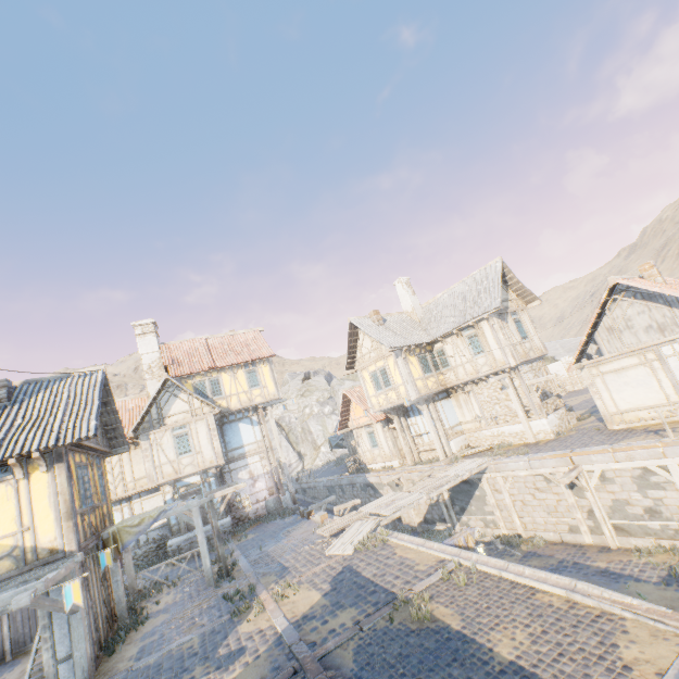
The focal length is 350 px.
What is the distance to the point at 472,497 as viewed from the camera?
17396mm

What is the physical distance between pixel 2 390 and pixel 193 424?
1050 centimetres

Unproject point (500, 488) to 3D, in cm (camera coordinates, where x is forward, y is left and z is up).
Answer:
(1610, -750, -697)

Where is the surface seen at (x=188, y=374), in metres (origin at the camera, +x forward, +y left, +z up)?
(22.00, 9.53, -2.24)

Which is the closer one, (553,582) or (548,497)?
(553,582)

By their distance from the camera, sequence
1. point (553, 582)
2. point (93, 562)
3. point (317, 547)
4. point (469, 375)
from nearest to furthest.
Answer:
1. point (553, 582)
2. point (93, 562)
3. point (317, 547)
4. point (469, 375)

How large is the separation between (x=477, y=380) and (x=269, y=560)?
14.0 meters

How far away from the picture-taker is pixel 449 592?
7280 mm

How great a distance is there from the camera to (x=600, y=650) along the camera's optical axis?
4.74 metres

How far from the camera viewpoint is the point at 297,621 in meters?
8.09

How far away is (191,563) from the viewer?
54.8 ft

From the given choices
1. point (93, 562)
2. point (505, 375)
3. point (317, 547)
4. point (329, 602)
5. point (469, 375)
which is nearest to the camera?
point (329, 602)

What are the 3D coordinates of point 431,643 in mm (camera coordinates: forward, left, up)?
(5960, -1598, -5266)

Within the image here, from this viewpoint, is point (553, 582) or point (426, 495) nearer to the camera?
point (553, 582)

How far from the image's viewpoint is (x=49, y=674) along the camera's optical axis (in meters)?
8.49

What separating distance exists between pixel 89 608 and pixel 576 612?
11.7m

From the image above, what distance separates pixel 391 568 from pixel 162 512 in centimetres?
859

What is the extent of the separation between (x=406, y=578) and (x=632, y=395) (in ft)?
42.4

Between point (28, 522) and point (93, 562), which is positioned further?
point (93, 562)

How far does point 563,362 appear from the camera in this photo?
33.7m

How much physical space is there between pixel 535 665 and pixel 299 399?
58.8 meters

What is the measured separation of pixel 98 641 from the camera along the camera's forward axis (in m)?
9.56

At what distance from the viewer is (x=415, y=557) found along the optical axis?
9332mm
